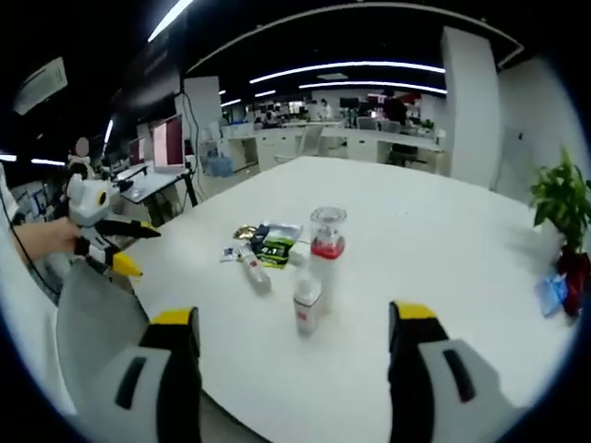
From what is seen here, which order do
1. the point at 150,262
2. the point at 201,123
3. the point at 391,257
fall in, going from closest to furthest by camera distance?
the point at 391,257
the point at 150,262
the point at 201,123

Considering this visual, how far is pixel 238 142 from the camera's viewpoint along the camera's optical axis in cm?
358.3

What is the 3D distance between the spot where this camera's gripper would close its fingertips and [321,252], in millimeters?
100

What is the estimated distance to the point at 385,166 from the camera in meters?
0.96

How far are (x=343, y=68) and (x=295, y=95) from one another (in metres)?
1.72

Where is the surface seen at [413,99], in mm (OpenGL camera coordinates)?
(3471, 3519, -3986)

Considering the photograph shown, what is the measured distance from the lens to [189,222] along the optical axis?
1.907ft

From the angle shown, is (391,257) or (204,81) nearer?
(391,257)

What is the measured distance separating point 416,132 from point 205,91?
475.5 cm

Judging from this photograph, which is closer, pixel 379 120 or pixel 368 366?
pixel 368 366

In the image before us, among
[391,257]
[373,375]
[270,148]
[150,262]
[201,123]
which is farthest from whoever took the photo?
[201,123]

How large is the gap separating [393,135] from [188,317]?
326.2cm

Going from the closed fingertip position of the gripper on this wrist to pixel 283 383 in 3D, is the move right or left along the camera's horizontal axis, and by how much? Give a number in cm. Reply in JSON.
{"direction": "left", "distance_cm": 2.5}

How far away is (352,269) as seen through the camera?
0.36 meters

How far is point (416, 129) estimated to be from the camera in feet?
9.09

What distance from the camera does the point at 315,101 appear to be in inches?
190.51

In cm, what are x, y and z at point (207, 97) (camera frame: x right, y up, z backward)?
(-212.0, 303.3, -371.6)

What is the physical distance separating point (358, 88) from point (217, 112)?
4.05 metres

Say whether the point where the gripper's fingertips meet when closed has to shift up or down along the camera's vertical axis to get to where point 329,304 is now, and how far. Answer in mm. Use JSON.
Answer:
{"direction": "down", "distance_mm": 70}

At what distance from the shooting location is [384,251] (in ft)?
1.27

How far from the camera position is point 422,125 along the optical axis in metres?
3.78

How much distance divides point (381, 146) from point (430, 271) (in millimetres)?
2343

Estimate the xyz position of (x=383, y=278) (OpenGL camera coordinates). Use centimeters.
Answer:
(17.0, -10.9, -32.6)

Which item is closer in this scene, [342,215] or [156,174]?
[342,215]

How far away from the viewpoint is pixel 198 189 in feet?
6.75

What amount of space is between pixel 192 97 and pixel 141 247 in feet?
15.20

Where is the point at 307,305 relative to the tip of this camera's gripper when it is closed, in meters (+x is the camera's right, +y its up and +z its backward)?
(0.005, -0.045, -0.084)
